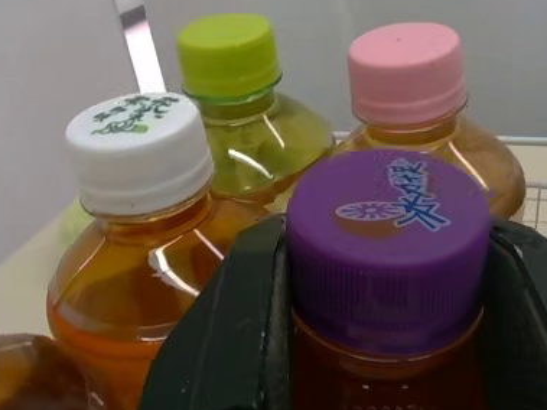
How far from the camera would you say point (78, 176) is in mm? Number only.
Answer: 129
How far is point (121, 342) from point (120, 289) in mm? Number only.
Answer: 12
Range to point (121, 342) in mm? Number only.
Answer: 133
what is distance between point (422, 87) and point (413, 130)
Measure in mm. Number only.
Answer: 13
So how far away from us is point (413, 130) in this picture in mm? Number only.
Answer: 140
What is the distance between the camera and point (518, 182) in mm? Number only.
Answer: 149
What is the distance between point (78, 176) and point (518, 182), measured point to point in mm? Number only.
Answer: 111
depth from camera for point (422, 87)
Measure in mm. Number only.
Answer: 130
